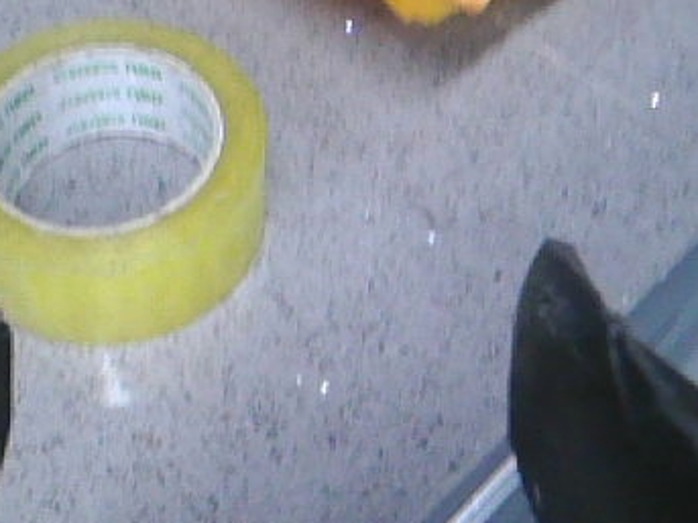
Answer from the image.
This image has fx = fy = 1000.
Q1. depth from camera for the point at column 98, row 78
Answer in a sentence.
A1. The range from the camera to the point at column 98, row 78 is 35.8 cm.

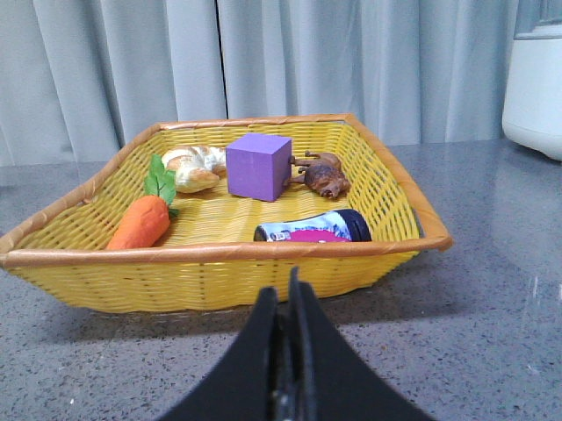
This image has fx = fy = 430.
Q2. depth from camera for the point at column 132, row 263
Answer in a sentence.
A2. The range from the camera to the point at column 132, row 263 is 25.7 cm.

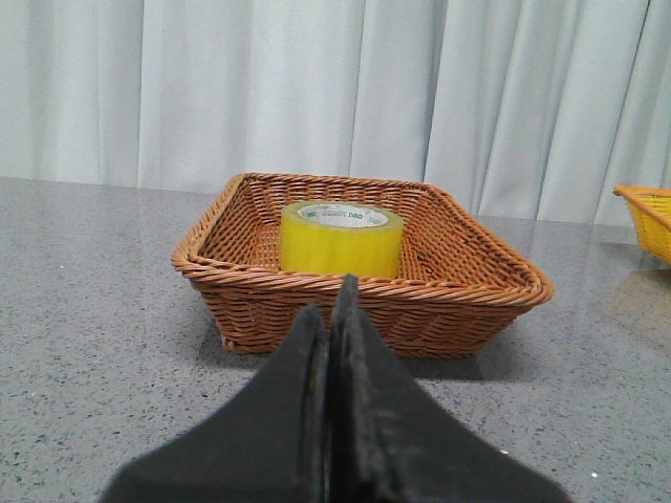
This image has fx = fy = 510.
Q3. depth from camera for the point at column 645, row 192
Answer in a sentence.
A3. The range from the camera to the point at column 645, row 192 is 65.4 cm.

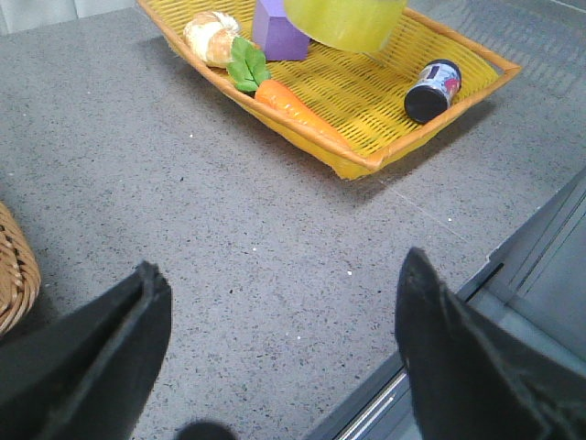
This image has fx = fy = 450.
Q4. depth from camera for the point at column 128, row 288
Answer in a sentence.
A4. The range from the camera to the point at column 128, row 288 is 9.3 cm.

